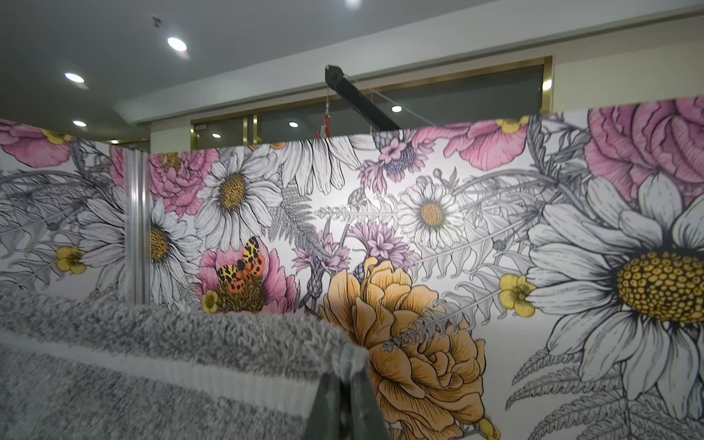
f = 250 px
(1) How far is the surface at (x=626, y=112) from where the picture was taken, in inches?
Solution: ~14.3 in
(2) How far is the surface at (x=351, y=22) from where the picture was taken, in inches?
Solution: ~65.7 in
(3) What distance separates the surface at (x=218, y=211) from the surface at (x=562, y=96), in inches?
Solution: ~87.0 in
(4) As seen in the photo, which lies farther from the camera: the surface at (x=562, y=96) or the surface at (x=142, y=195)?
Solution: the surface at (x=562, y=96)
